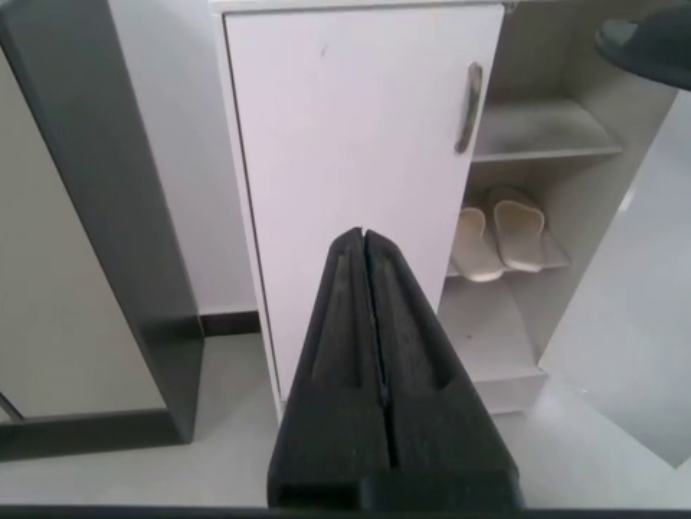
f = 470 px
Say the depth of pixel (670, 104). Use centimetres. About 53.5 centimeters
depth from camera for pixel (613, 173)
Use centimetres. About 63.4 centimeters
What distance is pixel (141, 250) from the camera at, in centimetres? About 67.3 centimeters
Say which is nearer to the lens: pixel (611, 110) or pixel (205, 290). Pixel (611, 110)
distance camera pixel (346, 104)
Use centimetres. About 44.9 centimeters
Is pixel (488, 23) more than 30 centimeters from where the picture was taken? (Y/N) Y
